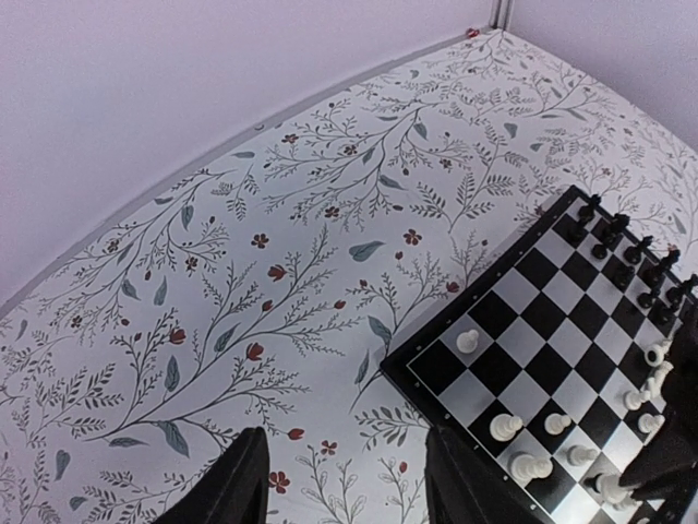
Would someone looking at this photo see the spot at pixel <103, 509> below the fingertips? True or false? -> true
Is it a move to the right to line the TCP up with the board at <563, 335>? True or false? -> true
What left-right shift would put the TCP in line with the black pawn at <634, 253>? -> right: 27.8 centimeters
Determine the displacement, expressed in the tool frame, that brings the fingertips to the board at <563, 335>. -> right: 17.4 centimeters, then down: 8.2 centimeters, then forward: 14.6 centimeters
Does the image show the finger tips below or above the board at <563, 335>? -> below
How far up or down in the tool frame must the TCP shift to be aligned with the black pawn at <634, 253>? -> down: 3.3 centimeters
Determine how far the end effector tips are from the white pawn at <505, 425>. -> 18.3 centimeters
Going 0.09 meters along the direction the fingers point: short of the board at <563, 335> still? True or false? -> true
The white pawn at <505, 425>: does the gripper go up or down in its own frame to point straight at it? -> down
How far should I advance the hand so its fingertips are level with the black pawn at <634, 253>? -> 19.8 centimeters
